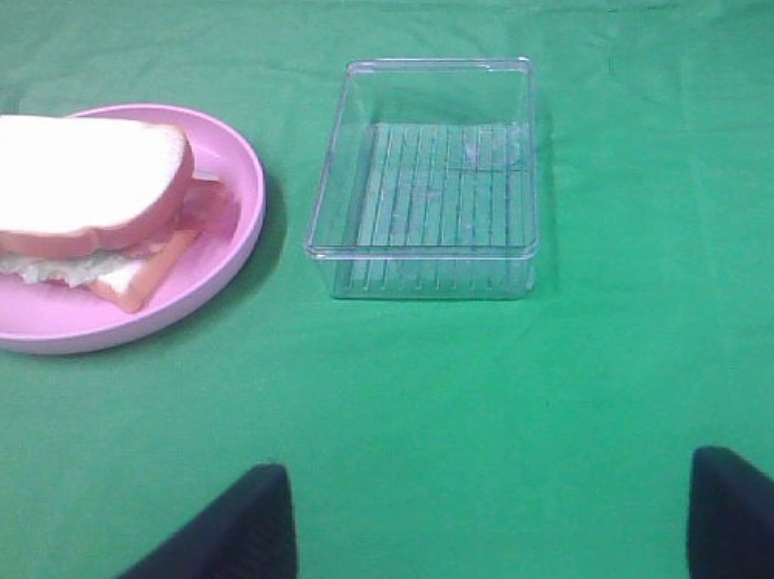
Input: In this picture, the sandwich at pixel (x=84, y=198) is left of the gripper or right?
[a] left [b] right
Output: a
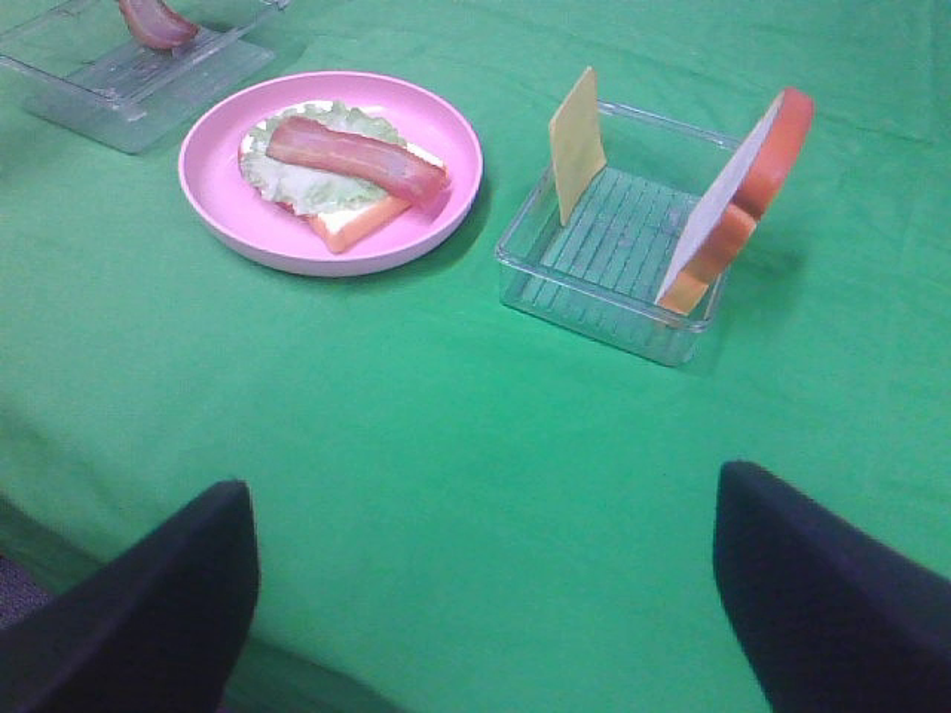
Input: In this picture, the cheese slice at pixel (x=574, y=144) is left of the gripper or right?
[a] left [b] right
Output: b
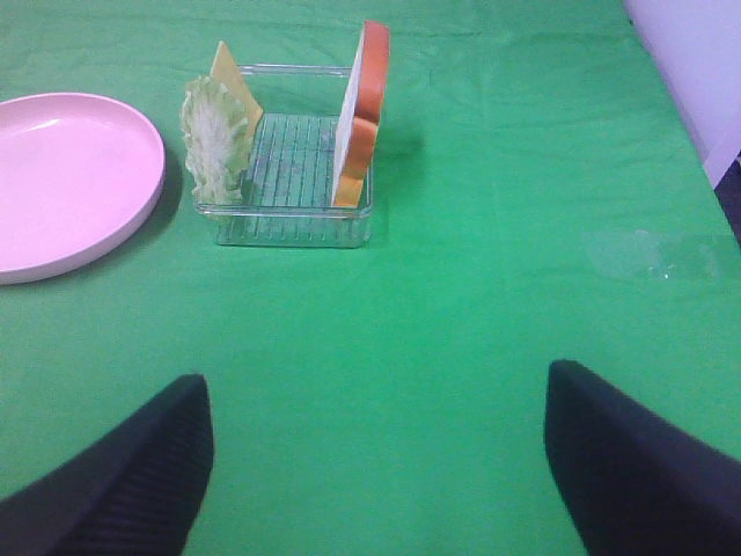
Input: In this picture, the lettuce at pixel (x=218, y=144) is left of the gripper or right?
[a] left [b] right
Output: a
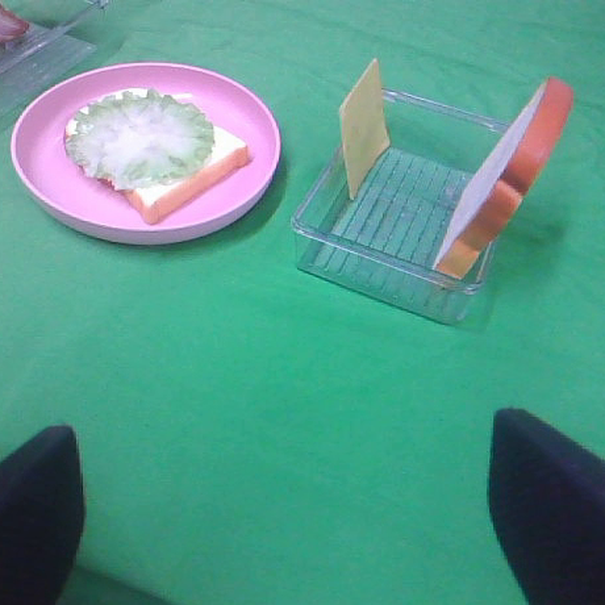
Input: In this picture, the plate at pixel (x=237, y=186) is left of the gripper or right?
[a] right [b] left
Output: b
